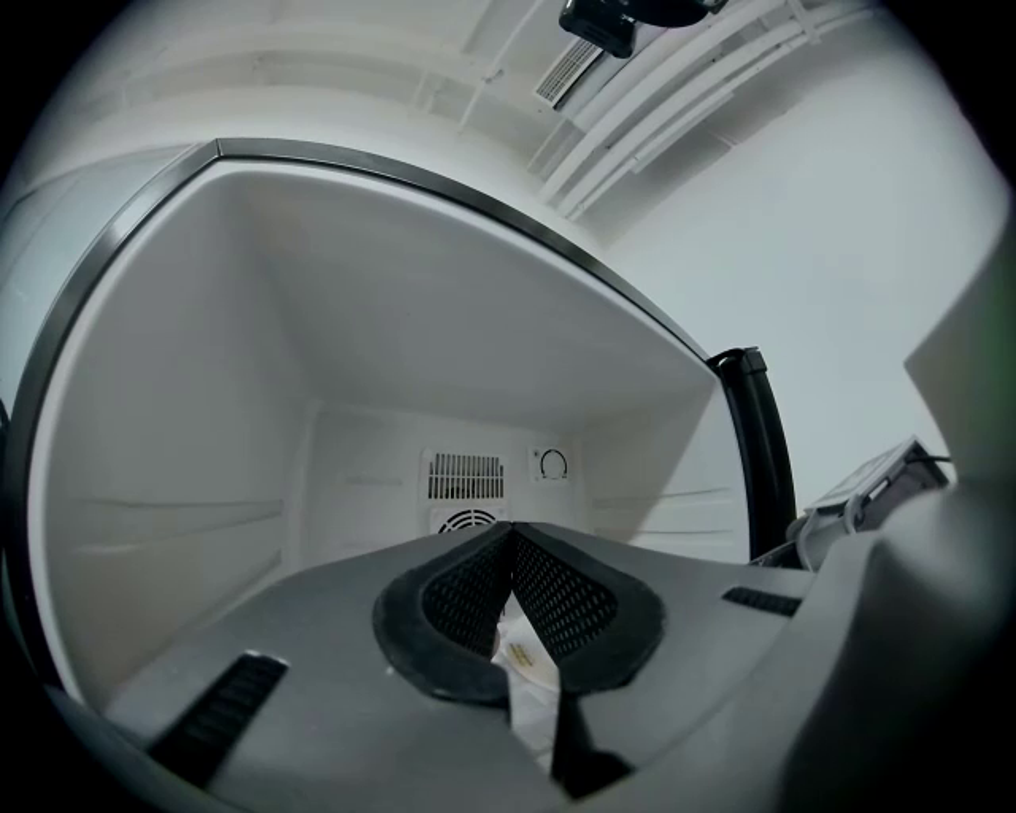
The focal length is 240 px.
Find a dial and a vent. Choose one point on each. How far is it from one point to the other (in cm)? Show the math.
Dial: pixel (553, 464), depth ≈ 31.4 cm
Vent: pixel (465, 473), depth ≈ 25.3 cm
Difference across the image ≈ 10.7 cm
Depth difference = 31.4 - 25.3 = 6.1 cm
Straight-line distance = √(difference across the image² + depth difference²) = √(10.7² + 6.1²) = 12.3 cm
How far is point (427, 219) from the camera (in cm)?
7.0
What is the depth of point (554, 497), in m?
0.300
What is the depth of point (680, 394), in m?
0.212
